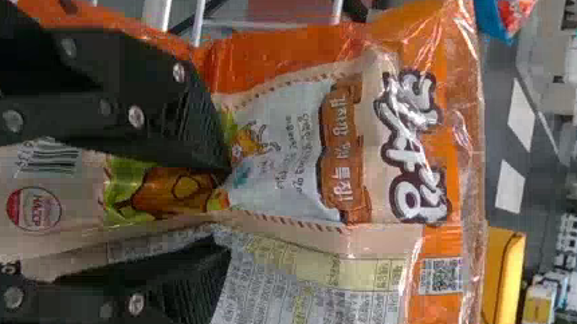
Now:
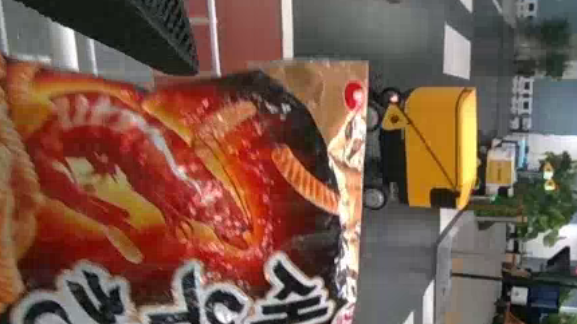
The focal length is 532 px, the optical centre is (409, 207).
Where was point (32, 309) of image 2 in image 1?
out of view
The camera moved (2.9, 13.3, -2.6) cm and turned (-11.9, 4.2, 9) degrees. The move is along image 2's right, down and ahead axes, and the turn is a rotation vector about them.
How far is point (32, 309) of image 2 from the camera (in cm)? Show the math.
In image 1: out of view, so can't triangulate
Estimated depth ≈ 21.3 cm
